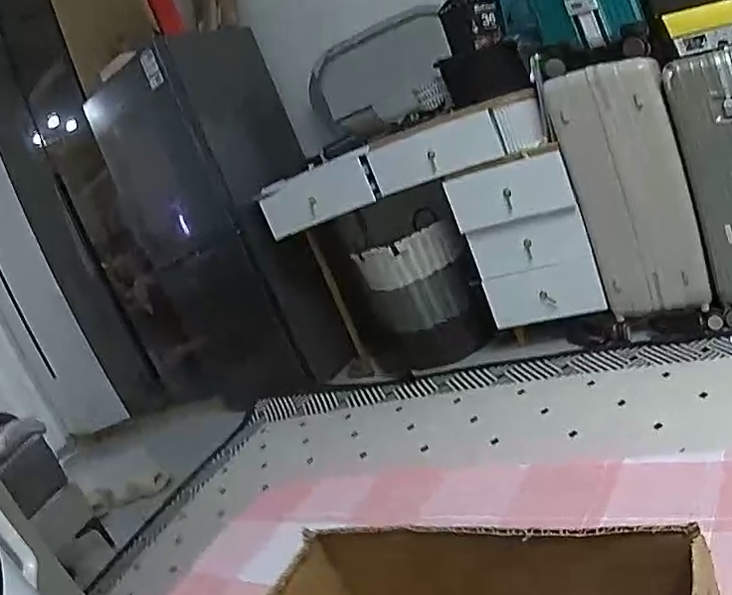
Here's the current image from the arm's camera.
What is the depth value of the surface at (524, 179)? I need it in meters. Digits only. 1.677
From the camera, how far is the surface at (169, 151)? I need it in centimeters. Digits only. 217.1
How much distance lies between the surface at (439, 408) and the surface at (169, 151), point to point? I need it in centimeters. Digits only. 136.8
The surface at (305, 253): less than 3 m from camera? Yep.
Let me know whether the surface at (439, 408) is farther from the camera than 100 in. Nope.
